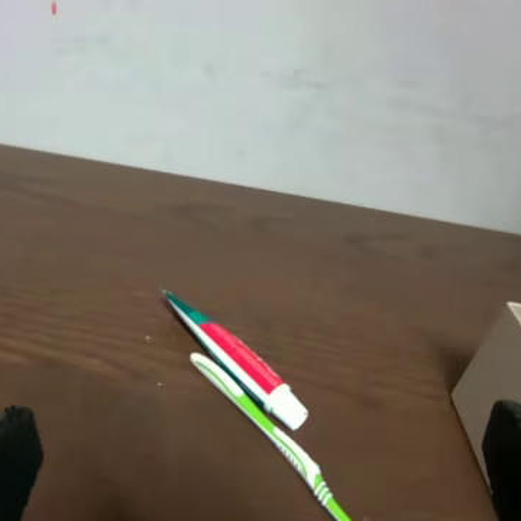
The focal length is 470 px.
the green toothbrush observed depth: 27.4cm
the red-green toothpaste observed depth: 32.2cm
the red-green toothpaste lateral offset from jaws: left: 0.8cm
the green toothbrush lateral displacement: right: 3.4cm
